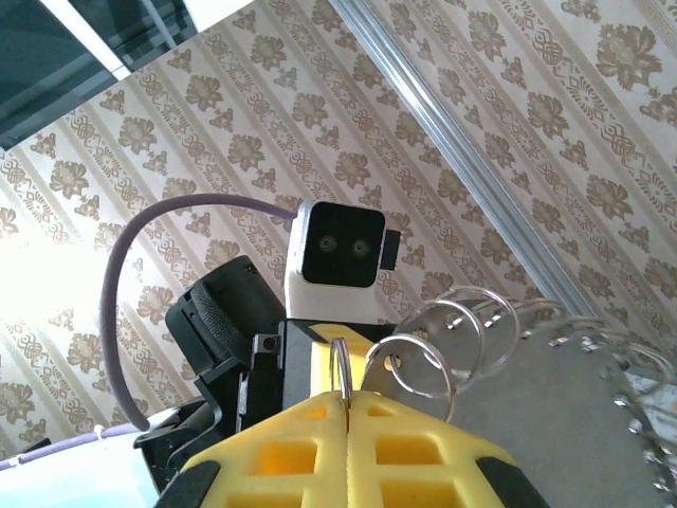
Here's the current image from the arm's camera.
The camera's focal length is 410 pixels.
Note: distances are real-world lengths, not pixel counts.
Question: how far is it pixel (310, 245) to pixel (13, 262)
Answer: 0.752 metres

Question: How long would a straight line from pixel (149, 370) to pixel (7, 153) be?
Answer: 0.455 metres

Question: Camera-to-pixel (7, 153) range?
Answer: 0.718 metres

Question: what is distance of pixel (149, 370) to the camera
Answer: 0.715 metres

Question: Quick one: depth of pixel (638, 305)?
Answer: 0.622 metres

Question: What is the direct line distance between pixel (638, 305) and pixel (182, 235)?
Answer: 0.753 metres

